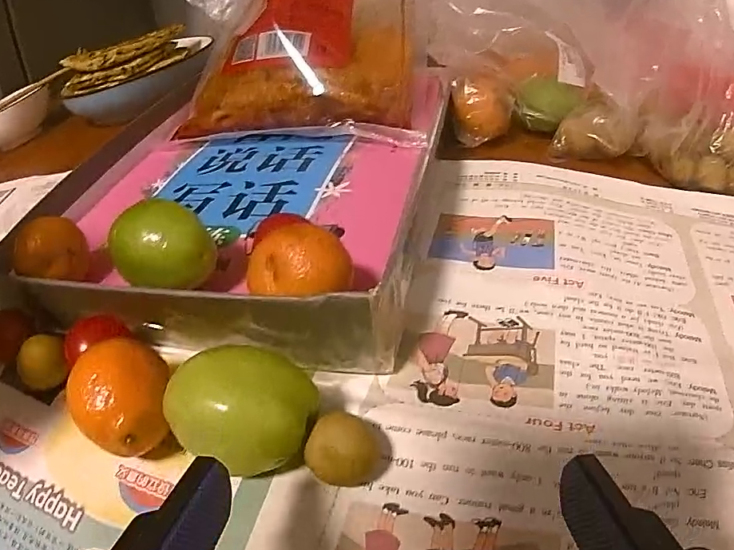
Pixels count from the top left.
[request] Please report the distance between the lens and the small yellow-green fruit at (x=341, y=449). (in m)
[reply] Close to 0.14 m.
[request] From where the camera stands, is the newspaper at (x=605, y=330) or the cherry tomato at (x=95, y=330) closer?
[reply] The cherry tomato sits closer.
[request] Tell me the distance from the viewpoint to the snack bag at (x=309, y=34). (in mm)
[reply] I'd say 286 mm.
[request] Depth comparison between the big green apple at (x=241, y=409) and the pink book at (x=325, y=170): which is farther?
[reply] Looks like the pink book.
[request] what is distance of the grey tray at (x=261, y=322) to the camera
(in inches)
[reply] Looks like 7 in.
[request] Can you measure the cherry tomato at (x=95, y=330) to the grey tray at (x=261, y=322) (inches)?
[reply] Around 3 in, point to point.
